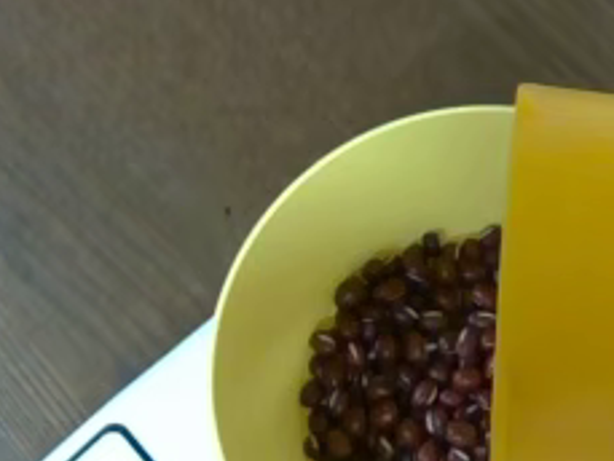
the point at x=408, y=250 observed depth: 9.1in
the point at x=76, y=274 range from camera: 11.7in
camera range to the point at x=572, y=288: 4.2in
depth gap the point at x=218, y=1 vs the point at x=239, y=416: 5.4in
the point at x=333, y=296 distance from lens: 8.9in
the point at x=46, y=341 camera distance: 11.4in
